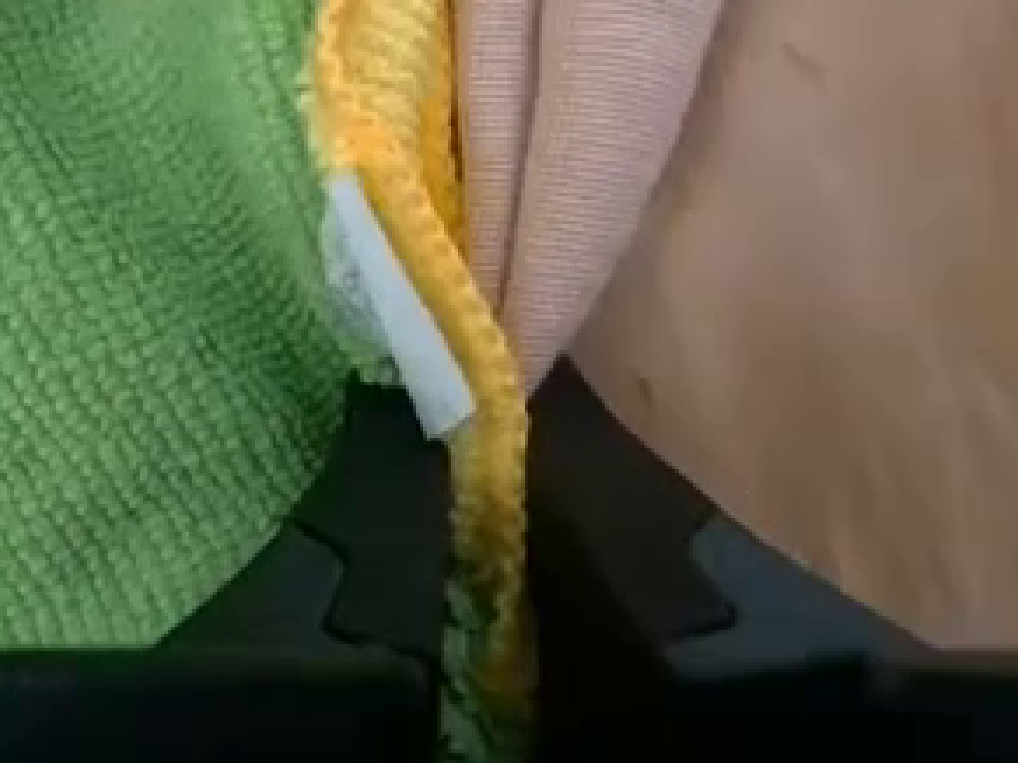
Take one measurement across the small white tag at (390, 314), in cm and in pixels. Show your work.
Real span ≈ 2.0 cm
Edges: (330, 204), (454, 432)
Apparent span = sqrt((454 - 330)^2 + (432 - 204)^2) = 260 px
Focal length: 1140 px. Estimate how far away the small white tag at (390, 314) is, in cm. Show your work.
Depth = focal length * real span / apparent span = 1140 * 2.0 / 260 = 8.8 cm
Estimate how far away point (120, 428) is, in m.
0.11
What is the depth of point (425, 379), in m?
0.09
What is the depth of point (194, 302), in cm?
11.0
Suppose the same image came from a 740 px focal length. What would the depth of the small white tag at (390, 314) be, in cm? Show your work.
Depth = focal length * real span / apparent span = 740 * 2.0 / 260 = 5.7 cm
